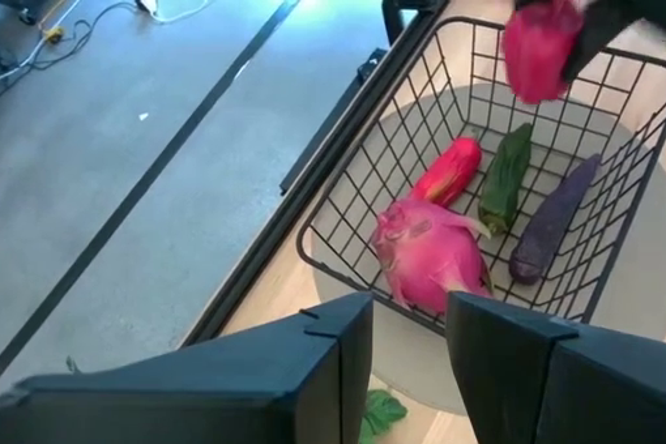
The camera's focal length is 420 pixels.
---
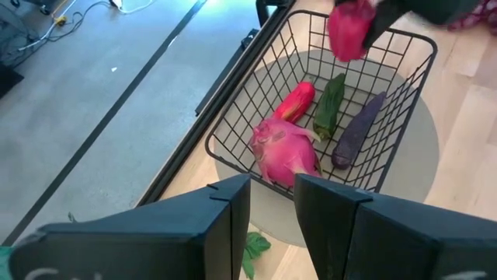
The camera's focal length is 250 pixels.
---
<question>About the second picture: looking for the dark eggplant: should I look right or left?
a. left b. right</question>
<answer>b. right</answer>
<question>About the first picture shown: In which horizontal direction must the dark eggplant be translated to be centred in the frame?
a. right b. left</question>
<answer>b. left</answer>
